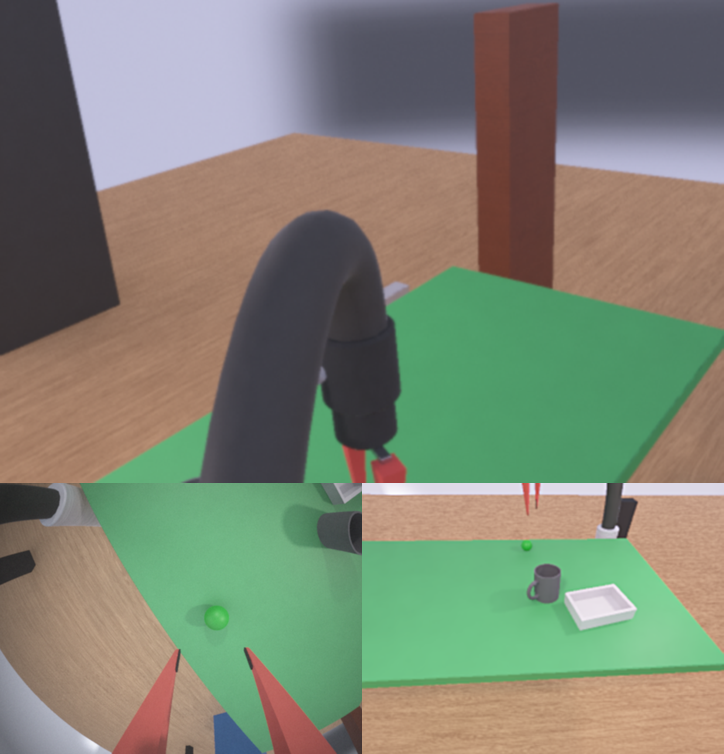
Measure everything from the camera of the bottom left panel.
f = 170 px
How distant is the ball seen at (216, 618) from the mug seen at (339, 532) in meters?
The mug seen at (339, 532) and the ball seen at (216, 618) are 0.234 m apart.
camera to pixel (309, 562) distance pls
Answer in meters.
The image puts pixel (309, 562) at a depth of 0.214 m.
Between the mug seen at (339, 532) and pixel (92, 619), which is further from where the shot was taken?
Given pixel (92, 619) and the mug seen at (339, 532), the farther one from the lens is pixel (92, 619).
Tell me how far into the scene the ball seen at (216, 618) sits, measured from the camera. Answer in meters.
The depth at the ball seen at (216, 618) is 0.240 m.
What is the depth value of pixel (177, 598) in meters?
In this image, the depth of pixel (177, 598) is roughly 0.273 m.
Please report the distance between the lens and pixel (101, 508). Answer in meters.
Seen from the camera, pixel (101, 508) lies at a depth of 0.216 m.
